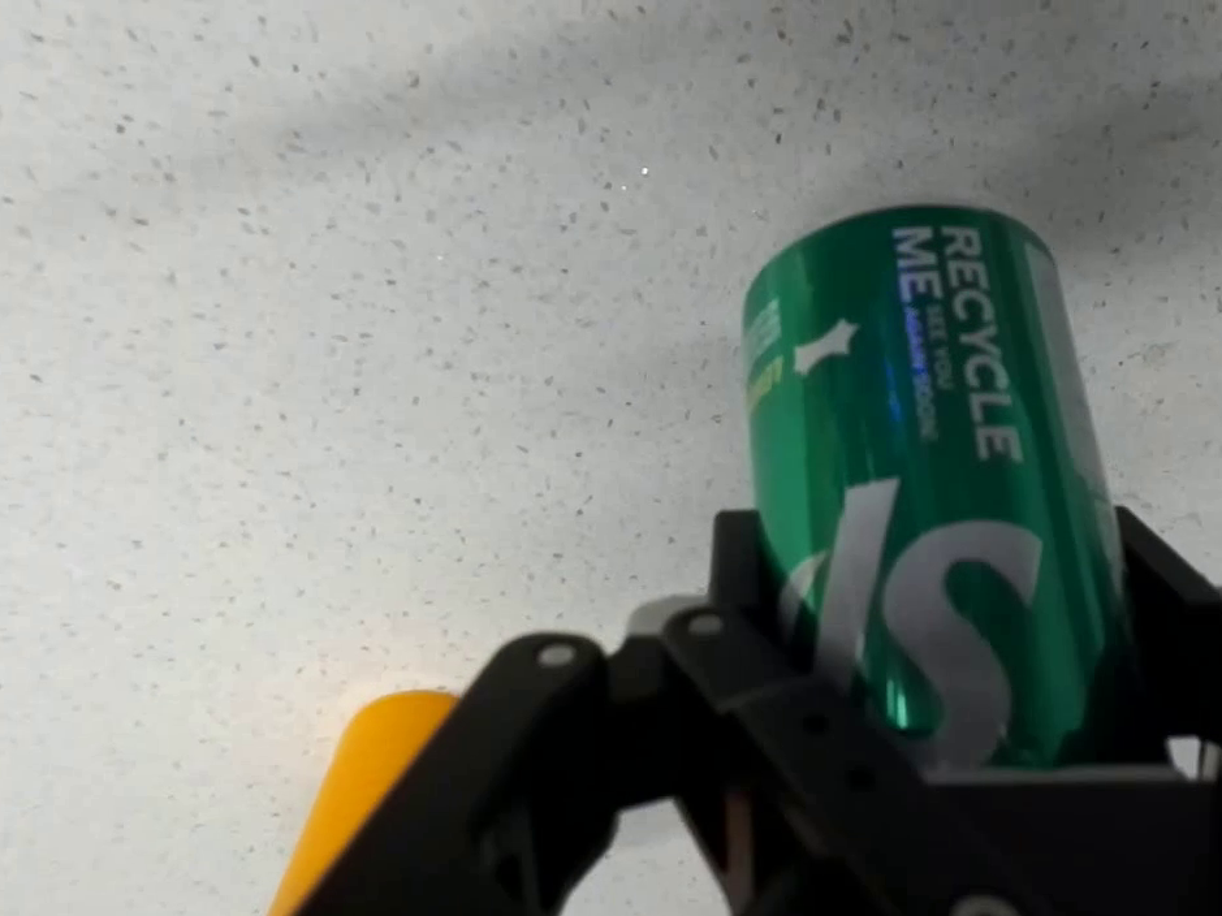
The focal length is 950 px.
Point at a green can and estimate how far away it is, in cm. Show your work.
Position in the image: (928, 476)
Opposite edges: (764, 530), (1100, 465)
Apparent size = √((1100 − 764)² + (530 − 465)²) = 342 px
Real size ≈ 5.1 cm
Depth = focal length × real size / apparent size = 950 × 5.1 / 342 = 14.2 cm
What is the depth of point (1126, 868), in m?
0.084
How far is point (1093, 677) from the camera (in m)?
0.123
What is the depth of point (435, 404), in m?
0.287
